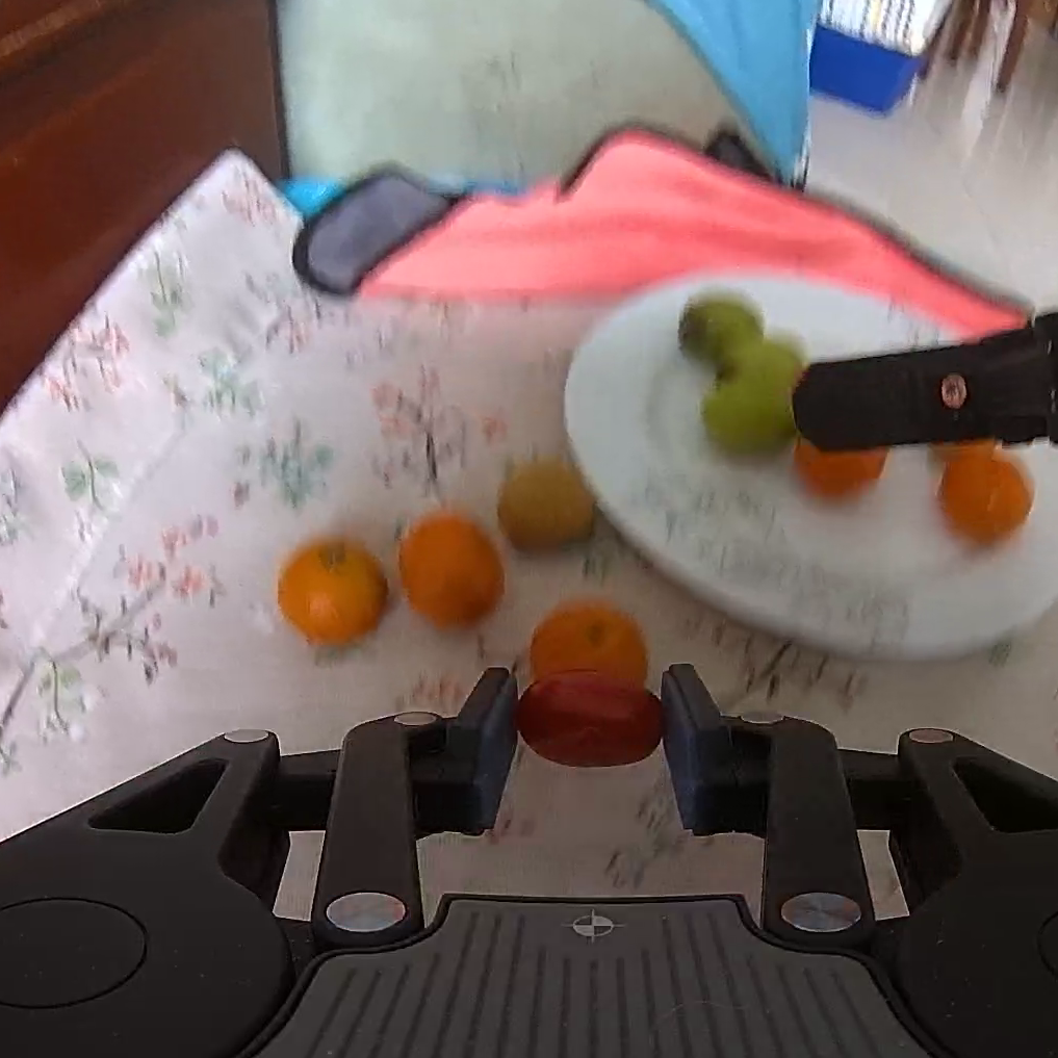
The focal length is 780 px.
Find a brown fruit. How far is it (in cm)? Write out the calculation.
Pixel: (545, 506)
Endpoints: (497, 519), (588, 489)
Apparent size = √((588 - 497)² + (519 - 489)²) = 96 px
Actual size ≈ 2.9 cm
Depth = focal length × actual size / apparent size = 780 × 2.9 / 96 = 23.6 cm
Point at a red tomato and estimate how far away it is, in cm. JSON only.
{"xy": [590, 719], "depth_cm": 13.3}
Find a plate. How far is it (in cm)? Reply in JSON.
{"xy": [678, 498], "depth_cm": 25.1}
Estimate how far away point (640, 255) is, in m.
0.35
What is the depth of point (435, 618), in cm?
20.8
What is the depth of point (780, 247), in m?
0.36
